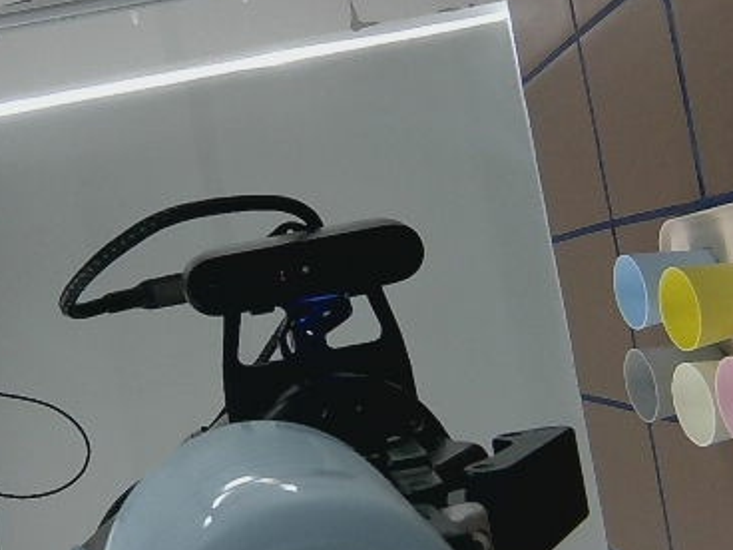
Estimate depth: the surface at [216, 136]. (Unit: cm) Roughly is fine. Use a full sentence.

The surface at [216, 136] is at a depth of 241cm.

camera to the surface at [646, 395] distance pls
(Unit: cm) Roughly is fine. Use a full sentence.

The depth of the surface at [646, 395] is 100cm.

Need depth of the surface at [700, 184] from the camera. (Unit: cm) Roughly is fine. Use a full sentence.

In camera coordinates, the surface at [700, 184] has a depth of 97cm.

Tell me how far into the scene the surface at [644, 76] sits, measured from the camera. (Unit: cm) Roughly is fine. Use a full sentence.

The distance between the lens and the surface at [644, 76] is 104cm.

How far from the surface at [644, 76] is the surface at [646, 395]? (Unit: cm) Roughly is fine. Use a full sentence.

The estimated distance from the surface at [644, 76] to the surface at [646, 395] is 34cm.

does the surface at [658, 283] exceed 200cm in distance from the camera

no

